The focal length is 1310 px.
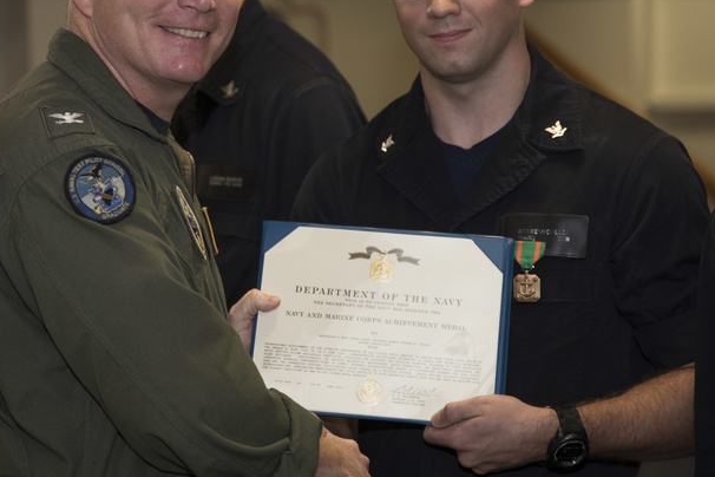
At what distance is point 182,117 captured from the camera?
3.01 meters

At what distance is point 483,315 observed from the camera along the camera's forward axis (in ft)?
7.43

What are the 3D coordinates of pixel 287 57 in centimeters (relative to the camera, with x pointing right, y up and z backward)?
(-16, 41, -295)

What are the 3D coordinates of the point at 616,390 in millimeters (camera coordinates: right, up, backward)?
(458, -268, -2335)

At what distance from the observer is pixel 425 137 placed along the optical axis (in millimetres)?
2481

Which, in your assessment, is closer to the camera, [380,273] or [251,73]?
[380,273]

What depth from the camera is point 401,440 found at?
2377 mm

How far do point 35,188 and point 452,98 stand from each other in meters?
0.97

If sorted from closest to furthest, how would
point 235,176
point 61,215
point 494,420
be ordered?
point 61,215, point 494,420, point 235,176

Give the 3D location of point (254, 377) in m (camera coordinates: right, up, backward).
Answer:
(-0.15, -0.20, -1.85)

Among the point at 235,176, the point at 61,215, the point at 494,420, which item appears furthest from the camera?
the point at 235,176

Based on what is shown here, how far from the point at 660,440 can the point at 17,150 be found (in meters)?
1.22

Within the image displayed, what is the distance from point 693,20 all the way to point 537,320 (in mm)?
7106

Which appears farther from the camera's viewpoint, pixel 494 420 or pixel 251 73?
pixel 251 73

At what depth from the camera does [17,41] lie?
5.94m

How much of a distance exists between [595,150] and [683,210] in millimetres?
188

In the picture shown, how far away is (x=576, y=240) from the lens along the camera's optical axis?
230 centimetres

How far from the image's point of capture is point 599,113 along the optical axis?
2420 mm

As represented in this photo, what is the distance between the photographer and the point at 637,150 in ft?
7.68

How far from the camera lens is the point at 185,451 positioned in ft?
5.78

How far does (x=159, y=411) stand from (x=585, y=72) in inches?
318

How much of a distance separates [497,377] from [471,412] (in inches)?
3.6
